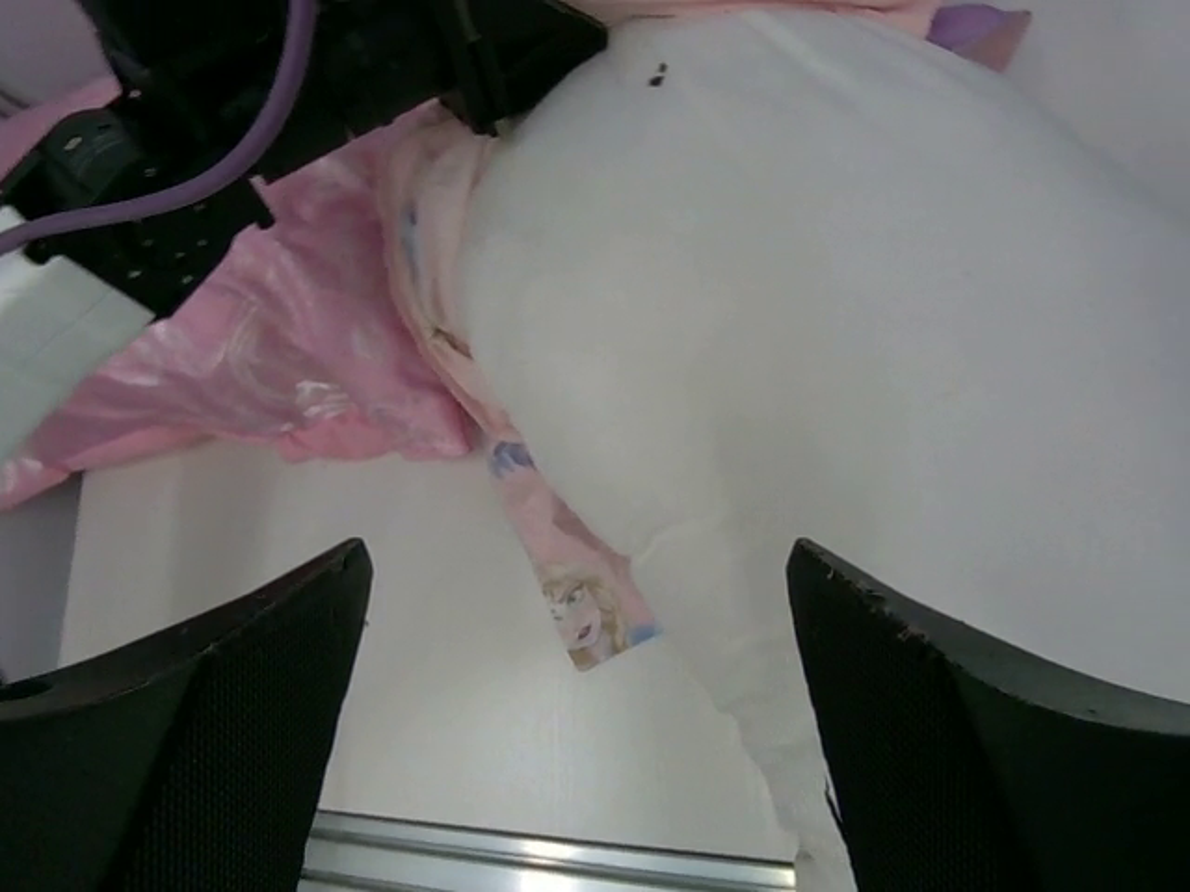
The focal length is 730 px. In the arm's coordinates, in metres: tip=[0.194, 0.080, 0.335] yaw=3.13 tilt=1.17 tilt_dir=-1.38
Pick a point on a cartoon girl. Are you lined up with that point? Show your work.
Cartoon girl: pixel (586, 616)
Going straight down, the gripper lands at: (739, 591)
Offset right in the picture ≈ -0.151 m
Offset up in the picture ≈ -0.001 m
Picture right, in the arm's axes = (cos(yaw), sin(yaw)) = (cos(3.13), sin(3.13)) = (-1.000, 0.012)
Picture up, in the arm's axes = (-sin(yaw), cos(yaw)) = (-0.012, -1.000)
Move = offset right × picture right + offset up × picture up = -0.151 × (-1.000, 0.012) + (-0.001) × (-0.012, -1.000) = (0.151, -0.001) m
Goal = tip + move = (0.194, 0.080) + (0.151, -0.001) = (0.345, 0.079) m
Length of the move = √(0.151² + (-0.001)²) = 0.151 m
Lined up (within 0.02 m)? 0.151 ≥ 0.02, so no
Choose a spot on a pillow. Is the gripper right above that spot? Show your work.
Pillow: pixel (837, 335)
Going straight down, the gripper lands at: (739, 591)
Offset right in the picture ≈ 0.044 m
Offset up in the picture ≈ 0.090 m
Picture right, in the arm's axes = (cos(yaw), sin(yaw)) = (cos(3.13), sin(3.13)) = (-1.000, 0.012)
Picture up, in the arm's axes = (-sin(yaw), cos(yaw)) = (-0.012, -1.000)
Move = offset right × picture right + offset up × picture up = 0.044 × (-1.000, 0.012) + 0.090 × (-0.012, -1.000) = (-0.045, -0.089) m
Goal = tip + move = (0.194, 0.080) + (-0.045, -0.089) = (0.149, -0.009) m
Length of the move = √((-0.045)² + (-0.089)²) = 0.100 m
Lined up (within 0.02 m)? 0.100 ≥ 0.02, so no
